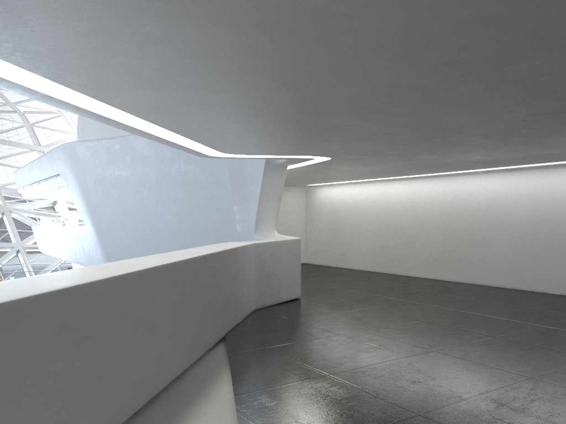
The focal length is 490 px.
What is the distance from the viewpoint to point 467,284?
16.8 metres

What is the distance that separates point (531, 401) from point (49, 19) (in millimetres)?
6663

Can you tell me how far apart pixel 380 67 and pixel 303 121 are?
2768 millimetres

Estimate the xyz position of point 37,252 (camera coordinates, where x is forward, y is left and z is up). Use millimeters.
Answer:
(45434, 22722, -3766)

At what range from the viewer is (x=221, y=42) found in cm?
426

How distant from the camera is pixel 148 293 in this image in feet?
20.2

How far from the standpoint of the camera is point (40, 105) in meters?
45.9

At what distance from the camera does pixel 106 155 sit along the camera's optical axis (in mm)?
21270

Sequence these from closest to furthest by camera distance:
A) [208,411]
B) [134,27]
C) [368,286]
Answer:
[134,27] < [208,411] < [368,286]

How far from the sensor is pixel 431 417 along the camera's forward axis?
222 inches

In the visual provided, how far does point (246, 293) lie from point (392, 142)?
4.71 m

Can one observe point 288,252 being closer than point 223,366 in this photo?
No

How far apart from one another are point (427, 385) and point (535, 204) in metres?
10.6

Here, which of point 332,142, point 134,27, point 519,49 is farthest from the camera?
point 332,142

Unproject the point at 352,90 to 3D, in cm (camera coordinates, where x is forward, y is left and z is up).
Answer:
(600, -85, 149)

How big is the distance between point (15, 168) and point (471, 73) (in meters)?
50.9

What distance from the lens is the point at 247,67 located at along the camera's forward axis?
4.96 m

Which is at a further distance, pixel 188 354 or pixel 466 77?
pixel 188 354

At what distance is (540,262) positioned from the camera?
15.1 meters

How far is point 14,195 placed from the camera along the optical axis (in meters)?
46.8

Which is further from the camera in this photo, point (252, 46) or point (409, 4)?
point (252, 46)

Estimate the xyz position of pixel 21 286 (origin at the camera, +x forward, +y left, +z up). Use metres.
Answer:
(4.48, 2.38, -0.68)

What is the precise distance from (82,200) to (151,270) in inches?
701
